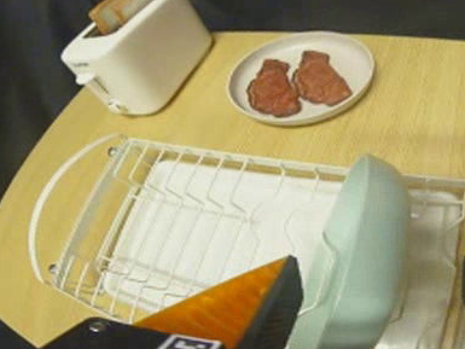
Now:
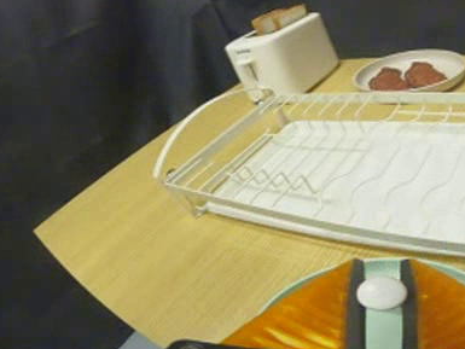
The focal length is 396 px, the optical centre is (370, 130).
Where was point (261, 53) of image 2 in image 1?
[103, 66]
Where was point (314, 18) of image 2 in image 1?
out of view
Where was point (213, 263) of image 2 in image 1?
out of view
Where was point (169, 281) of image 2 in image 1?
out of view
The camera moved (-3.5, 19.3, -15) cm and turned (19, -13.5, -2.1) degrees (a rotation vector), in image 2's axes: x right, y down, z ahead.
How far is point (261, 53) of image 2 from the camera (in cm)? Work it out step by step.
In image 1: (103, 66)
Lens distortion: too large to triangulate
Depth ≈ 63.9 cm
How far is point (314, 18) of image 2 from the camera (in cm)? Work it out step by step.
In image 1: out of view, so can't triangulate
Depth ≈ 72.5 cm
